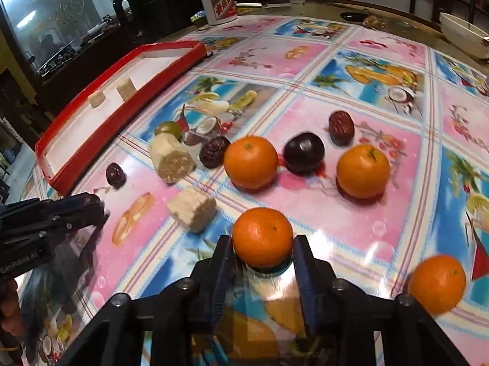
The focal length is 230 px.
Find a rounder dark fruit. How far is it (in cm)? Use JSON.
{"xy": [212, 153], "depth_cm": 16.9}
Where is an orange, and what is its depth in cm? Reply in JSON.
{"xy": [262, 231], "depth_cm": 11.1}
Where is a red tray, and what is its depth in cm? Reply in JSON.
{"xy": [85, 129], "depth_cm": 26.3}
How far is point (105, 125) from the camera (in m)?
0.208
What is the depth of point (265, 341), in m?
0.103
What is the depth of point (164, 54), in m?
0.342
